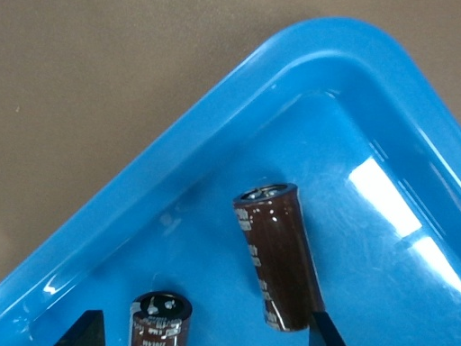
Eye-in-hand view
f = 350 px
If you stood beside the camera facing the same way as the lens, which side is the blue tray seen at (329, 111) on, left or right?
right
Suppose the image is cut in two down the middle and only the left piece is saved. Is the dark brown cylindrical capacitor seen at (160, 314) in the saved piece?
yes
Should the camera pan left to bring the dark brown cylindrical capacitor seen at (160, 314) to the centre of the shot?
yes
